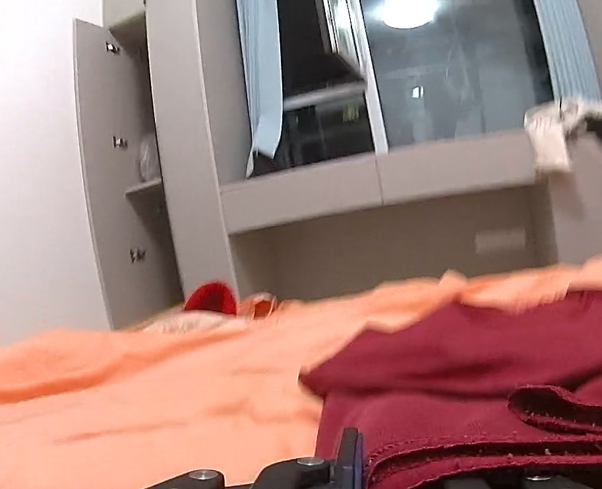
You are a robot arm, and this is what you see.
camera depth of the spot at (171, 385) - 0.54 metres
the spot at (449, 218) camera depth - 2.36 metres
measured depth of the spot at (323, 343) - 0.60 metres
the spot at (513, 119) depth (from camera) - 2.54 metres
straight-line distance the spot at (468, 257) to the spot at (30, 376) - 2.13 metres
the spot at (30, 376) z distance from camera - 0.57 metres
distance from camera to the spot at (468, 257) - 2.34 metres
